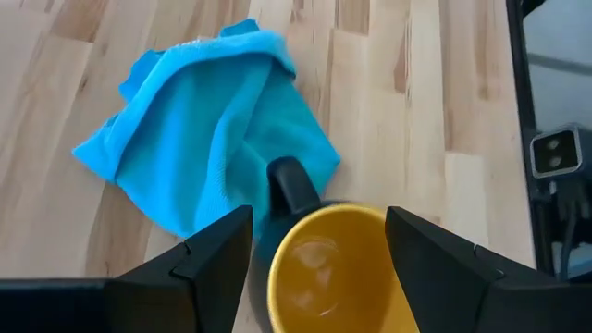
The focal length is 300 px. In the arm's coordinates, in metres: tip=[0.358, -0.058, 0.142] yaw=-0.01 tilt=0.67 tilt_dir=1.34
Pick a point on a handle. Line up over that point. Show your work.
Handle: pixel (292, 191)
Spot straight below the gripper: (301, 234)
Offset right in the image ≈ -0.002 m
Offset up in the image ≈ 0.027 m
Image right, in the arm's axes = (cos(yaw), sin(yaw)) = (cos(-0.01), sin(-0.01)) = (1.000, -0.010)
Image up, in the arm's axes = (-sin(yaw), cos(yaw)) = (0.010, 1.000)
Move = offset right × image right + offset up × image up = -0.002 × (1.000, -0.010) + 0.027 × (0.010, 1.000) = (-0.002, 0.027) m
Goal = tip + move = (0.358, -0.058) + (-0.002, 0.027) = (0.356, -0.031) m
Length of the move = √((-0.002)² + 0.027²) = 0.027 m
Lined up to begin with (within 0.02 m)? 0.027 ≥ 0.02, so no
